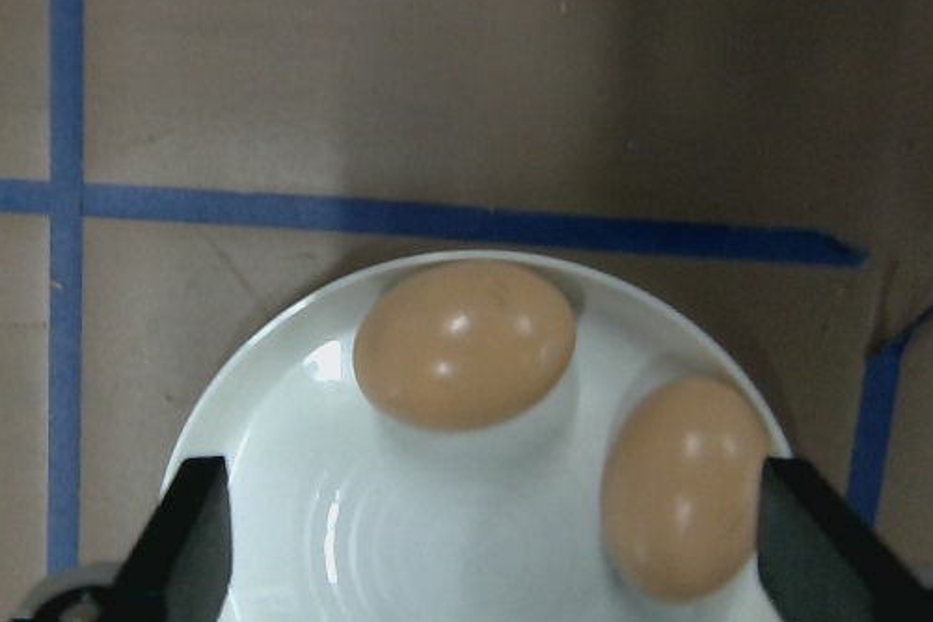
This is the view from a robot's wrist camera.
In the robot's view, is the egg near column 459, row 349 narrower than 0.03 meters? Return JSON. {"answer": false}
If the robot picked up the white plate near column 384, row 533 and carried it over to the egg, would it move up or down in the image? Return JSON. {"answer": "up"}
